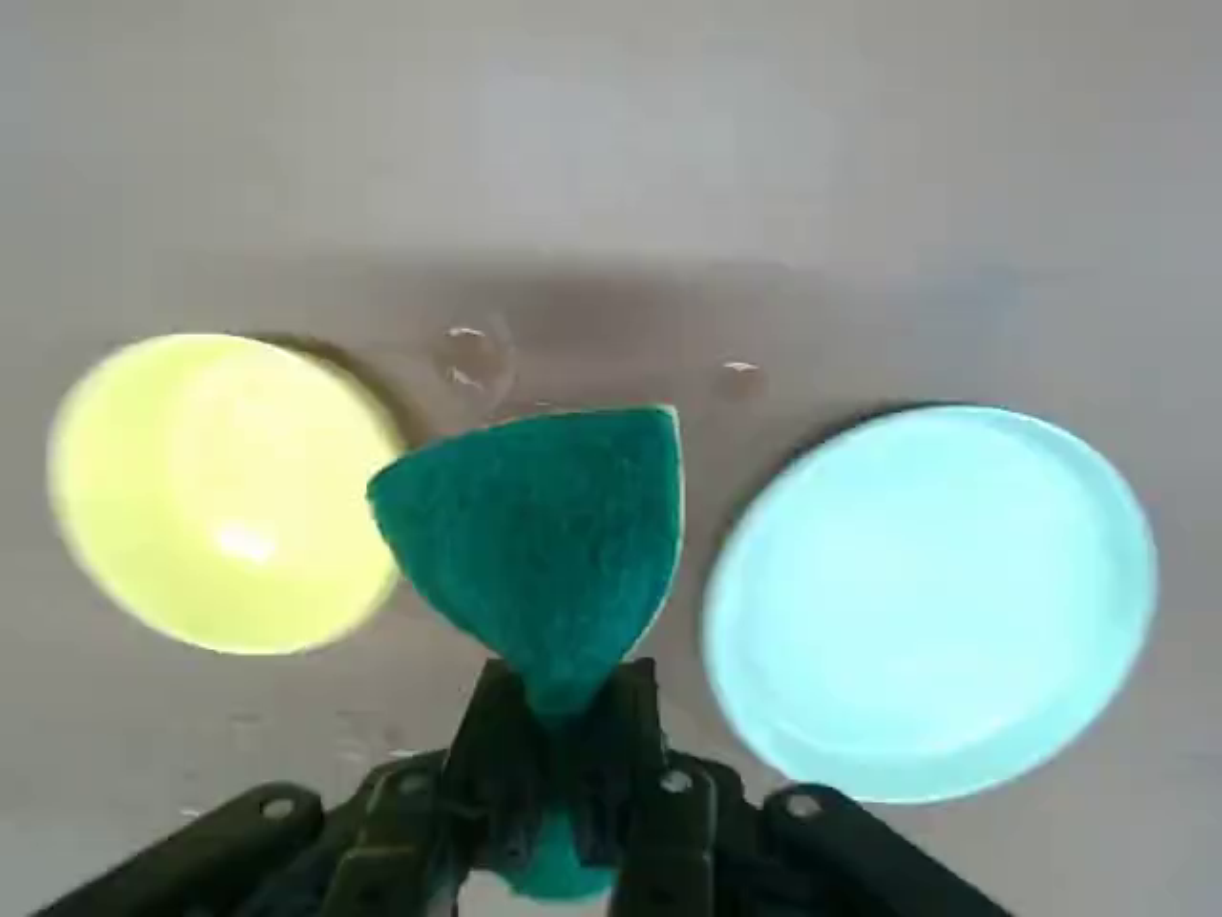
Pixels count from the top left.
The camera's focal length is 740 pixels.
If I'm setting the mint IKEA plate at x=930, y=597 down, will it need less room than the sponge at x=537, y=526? No.
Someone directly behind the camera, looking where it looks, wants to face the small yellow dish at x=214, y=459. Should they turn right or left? Left.
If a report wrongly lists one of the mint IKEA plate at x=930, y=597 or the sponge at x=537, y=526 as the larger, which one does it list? The sponge.
